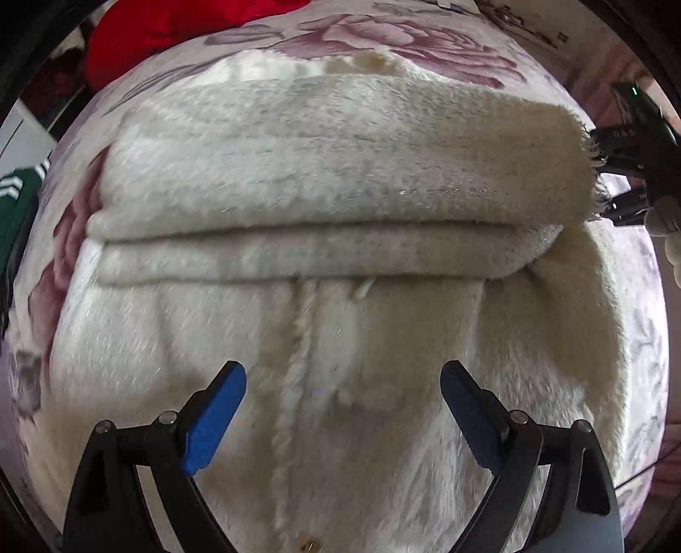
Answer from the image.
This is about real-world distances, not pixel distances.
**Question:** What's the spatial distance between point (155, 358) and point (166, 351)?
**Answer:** In the real scene, point (155, 358) and point (166, 351) are separated by 1.1 centimeters, point to point.

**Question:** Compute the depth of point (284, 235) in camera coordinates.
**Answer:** In camera coordinates, point (284, 235) has a depth of 15.2 centimeters.

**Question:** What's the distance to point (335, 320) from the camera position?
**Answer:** Relative to the camera, point (335, 320) sits at a depth of 14.9 centimeters.

